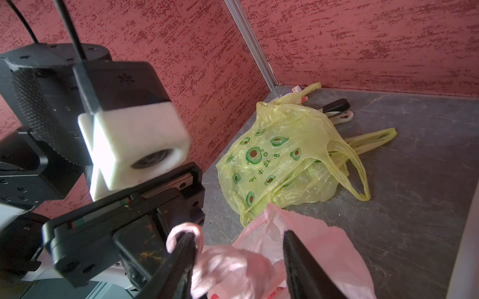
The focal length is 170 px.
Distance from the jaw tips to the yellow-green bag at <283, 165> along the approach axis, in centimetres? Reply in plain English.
The forward offset of the yellow-green bag at <283, 165> from the gripper's fingertips along the tool axis is 34.7 cm.
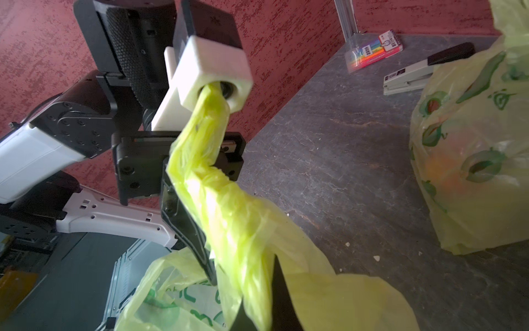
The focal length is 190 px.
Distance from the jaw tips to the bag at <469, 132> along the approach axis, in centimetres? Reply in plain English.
The forward offset of the bag at <469, 132> from the gripper's fingertips along the tool axis is 14.2 cm.
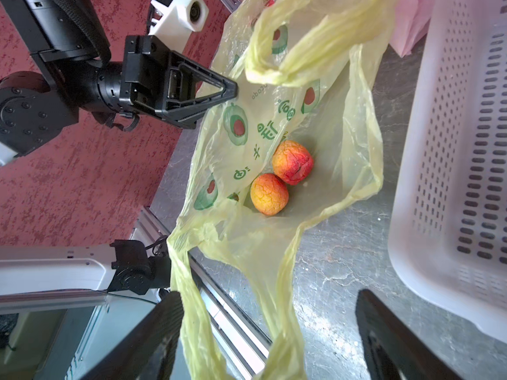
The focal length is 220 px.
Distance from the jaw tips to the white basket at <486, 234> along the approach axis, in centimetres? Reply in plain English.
The forward offset of the white basket at <486, 234> from the gripper's fingertips along the tool axis is 12.2 cm.
